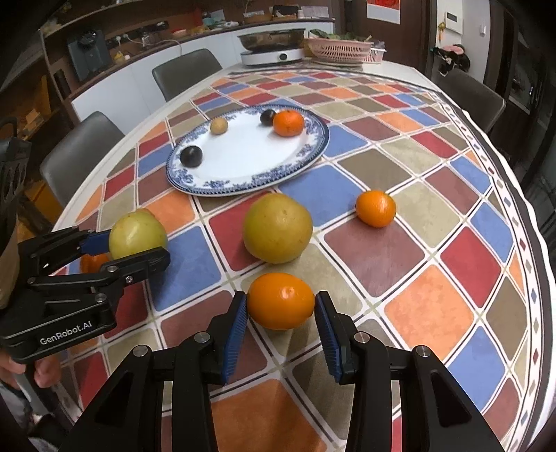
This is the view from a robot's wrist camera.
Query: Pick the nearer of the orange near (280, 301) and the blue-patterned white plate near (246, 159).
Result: The orange is the nearer one.
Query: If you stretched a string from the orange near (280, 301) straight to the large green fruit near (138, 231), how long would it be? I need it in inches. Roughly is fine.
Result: About 4 in.
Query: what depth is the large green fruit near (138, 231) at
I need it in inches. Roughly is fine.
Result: The large green fruit near (138, 231) sits about 5 in away.
